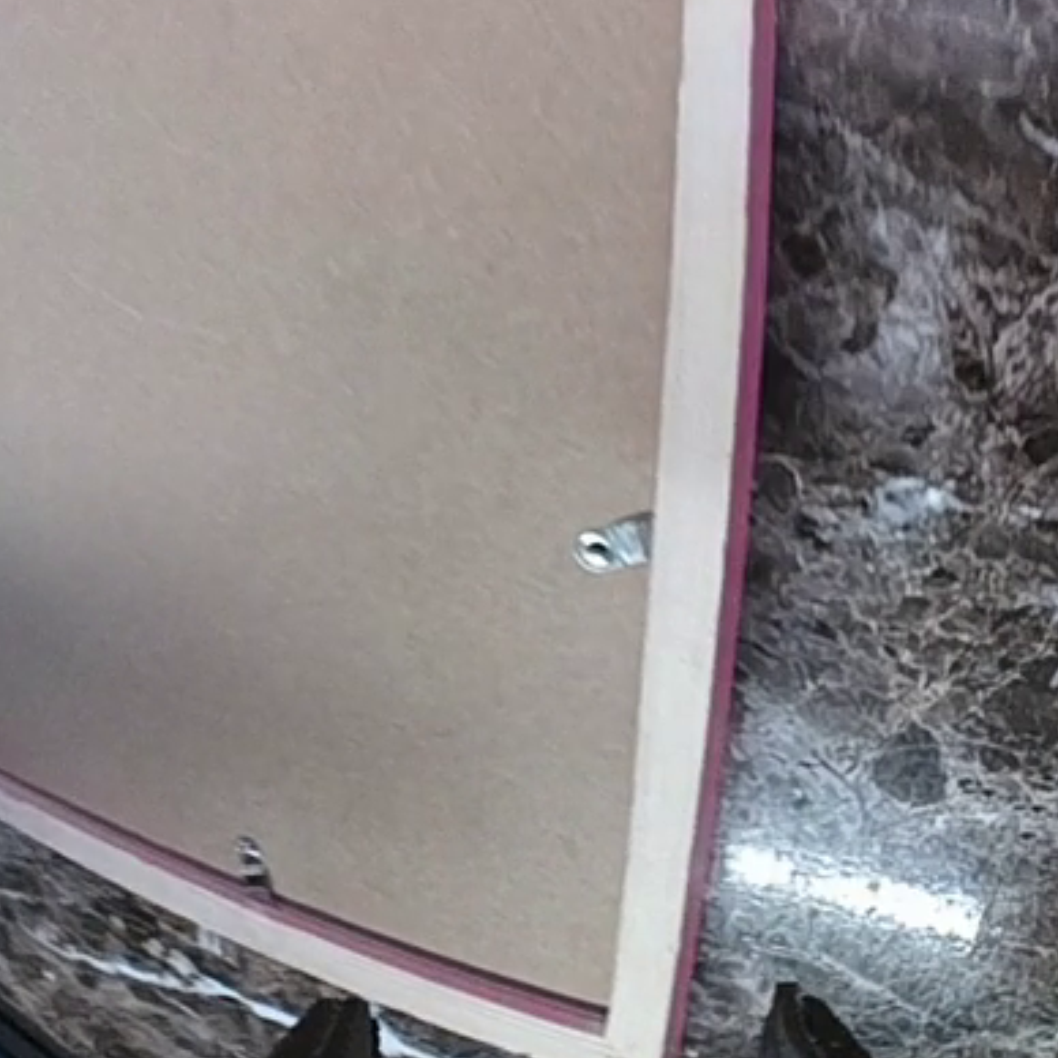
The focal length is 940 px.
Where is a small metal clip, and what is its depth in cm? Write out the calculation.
Position in the image: (617, 546)
Opposite edges: (575, 557), (651, 536)
Apparent span = √((651 − 575)² + (557 − 536)²) = 79 px
Real span ≈ 1.7 cm
Distance from the camera = focal length × real span / apparent span = 940 × 1.7 / 79 = 20.2 cm
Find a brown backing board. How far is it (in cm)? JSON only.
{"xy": [241, 347], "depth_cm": 22.5}
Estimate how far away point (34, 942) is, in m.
0.334
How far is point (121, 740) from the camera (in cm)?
26.4
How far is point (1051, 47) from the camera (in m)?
0.148
